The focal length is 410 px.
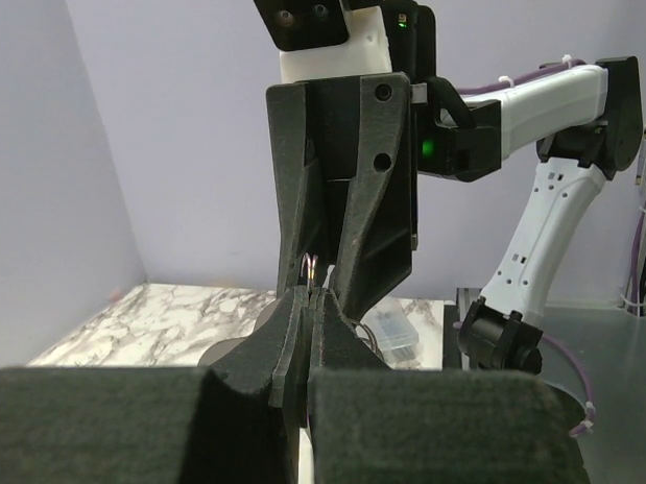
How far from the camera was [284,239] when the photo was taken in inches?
7.13

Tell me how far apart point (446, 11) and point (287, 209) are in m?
0.596

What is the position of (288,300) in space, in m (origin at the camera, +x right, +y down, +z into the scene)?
(-0.011, 0.018, 0.125)

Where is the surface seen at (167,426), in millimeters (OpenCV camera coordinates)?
(-12, 14, 31)

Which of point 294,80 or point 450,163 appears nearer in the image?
point 294,80

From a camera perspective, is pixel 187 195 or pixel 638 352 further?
pixel 187 195

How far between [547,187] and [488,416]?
500 millimetres

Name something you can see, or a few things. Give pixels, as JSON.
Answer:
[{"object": "thin wire keyring", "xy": [311, 268]}]

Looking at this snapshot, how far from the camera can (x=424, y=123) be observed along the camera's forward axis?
0.296m

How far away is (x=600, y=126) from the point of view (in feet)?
1.387

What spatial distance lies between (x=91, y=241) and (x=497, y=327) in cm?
80.5

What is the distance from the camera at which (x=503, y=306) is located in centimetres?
47.0

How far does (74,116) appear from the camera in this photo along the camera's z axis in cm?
81.4

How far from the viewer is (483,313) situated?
0.484 meters

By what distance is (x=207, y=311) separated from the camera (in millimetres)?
845

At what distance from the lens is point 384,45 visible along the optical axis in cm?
21.6

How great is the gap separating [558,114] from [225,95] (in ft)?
1.981

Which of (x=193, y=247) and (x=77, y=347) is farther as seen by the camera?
(x=193, y=247)
